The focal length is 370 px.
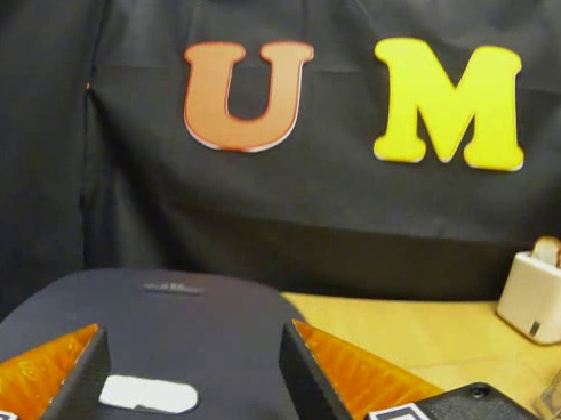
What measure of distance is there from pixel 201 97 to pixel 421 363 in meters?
0.75

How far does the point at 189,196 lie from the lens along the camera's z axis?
77.2cm

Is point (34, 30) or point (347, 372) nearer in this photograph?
point (347, 372)

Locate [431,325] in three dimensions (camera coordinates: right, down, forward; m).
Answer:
(0.294, 0.247, 0.614)

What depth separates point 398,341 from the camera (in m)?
0.55

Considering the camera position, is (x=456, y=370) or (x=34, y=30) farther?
(x=34, y=30)

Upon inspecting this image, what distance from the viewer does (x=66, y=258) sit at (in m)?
0.86

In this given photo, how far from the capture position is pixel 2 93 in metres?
0.61

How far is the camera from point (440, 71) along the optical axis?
631 millimetres

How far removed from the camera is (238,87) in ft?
2.52

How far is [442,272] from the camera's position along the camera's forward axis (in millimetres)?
705

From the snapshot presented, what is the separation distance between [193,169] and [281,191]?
20.1cm

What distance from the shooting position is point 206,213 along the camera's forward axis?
76.9 centimetres

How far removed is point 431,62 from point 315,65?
25.0 centimetres

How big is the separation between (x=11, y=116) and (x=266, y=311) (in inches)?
31.21

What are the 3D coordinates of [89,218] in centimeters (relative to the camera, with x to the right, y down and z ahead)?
(-50.3, 3.3, 86.7)

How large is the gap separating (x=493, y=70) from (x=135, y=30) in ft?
2.87

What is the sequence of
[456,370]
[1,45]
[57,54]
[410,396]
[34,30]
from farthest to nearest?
1. [57,54]
2. [34,30]
3. [1,45]
4. [456,370]
5. [410,396]

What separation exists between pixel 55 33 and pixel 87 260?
71.4 cm

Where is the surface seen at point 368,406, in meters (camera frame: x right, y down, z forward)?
(0.029, 0.065, 0.090)

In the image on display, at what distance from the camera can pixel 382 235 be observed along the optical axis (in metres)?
0.71

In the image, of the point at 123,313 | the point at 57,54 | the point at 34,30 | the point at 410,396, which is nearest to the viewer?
the point at 410,396

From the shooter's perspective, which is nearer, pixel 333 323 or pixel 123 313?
pixel 123 313
